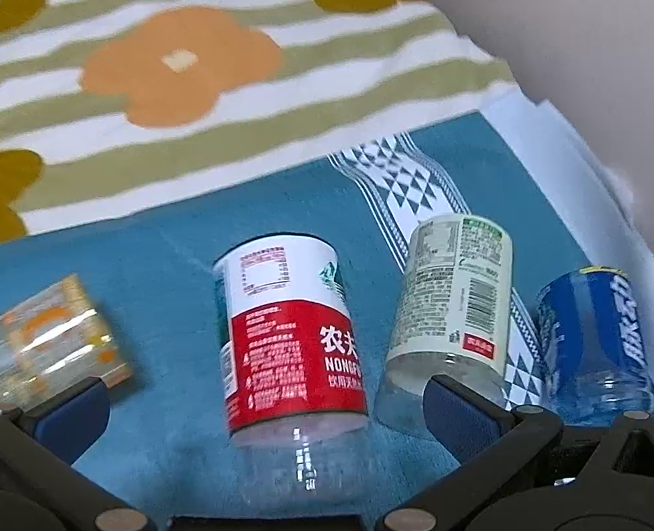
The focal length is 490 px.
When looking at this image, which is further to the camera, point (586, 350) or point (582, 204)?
point (582, 204)

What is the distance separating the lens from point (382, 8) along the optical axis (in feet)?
2.476

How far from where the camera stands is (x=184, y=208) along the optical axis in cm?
30.9

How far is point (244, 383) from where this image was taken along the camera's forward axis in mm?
202

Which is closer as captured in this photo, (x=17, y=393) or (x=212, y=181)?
(x=17, y=393)

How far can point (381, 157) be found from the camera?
1.182 feet

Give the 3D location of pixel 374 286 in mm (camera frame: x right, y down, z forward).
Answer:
(28, 12, 295)

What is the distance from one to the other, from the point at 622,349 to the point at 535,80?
0.752 meters

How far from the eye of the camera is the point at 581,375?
0.229 m

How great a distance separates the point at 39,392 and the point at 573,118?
88.3 centimetres

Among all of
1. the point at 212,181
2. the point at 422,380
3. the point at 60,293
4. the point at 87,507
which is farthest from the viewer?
the point at 212,181

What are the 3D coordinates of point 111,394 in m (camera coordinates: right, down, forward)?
(-0.112, 0.069, 0.235)

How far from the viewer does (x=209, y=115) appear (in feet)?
1.973

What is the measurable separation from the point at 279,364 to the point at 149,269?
120mm

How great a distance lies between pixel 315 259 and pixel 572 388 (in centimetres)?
15.2

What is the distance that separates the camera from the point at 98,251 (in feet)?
0.911

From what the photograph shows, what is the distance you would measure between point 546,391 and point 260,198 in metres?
0.219

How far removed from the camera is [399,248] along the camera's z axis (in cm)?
31.1

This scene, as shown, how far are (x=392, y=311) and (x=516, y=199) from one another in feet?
0.472

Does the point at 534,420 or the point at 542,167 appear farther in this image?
the point at 542,167

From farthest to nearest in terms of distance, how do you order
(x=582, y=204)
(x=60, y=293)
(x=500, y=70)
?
1. (x=500, y=70)
2. (x=582, y=204)
3. (x=60, y=293)

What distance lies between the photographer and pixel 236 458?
0.230 m

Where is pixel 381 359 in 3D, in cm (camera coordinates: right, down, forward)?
(3.1, 5.2, 26.9)
